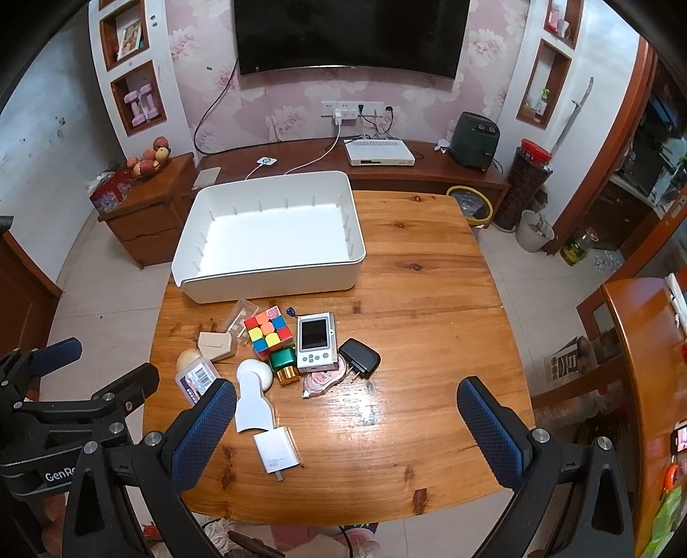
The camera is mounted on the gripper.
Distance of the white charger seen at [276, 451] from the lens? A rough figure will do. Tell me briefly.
In this image, the depth of the white charger seen at [276, 451] is roughly 29 cm.

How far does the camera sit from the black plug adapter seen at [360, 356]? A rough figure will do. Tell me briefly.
The camera is separated from the black plug adapter seen at [360, 356] by 36 cm.

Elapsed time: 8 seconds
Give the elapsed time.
The elapsed time is 8 seconds.

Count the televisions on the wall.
There is one television on the wall.

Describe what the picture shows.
A robot's grippers reach over a wooden table holding a white tray and a cluster of small objects, in a room with a television on a floral wall.

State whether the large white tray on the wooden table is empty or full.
It is empty.

